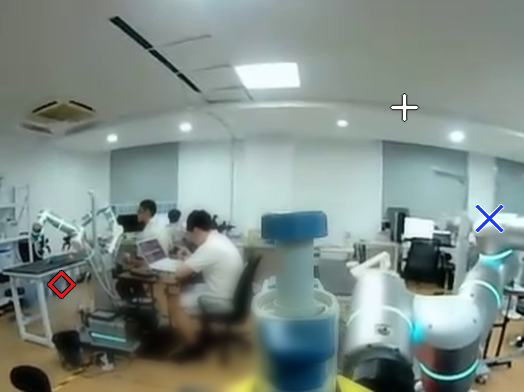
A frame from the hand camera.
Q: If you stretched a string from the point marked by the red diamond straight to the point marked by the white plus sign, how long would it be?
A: ~567 centimeters
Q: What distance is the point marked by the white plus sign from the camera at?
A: ~357 centimeters
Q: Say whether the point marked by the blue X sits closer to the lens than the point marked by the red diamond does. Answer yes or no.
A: yes
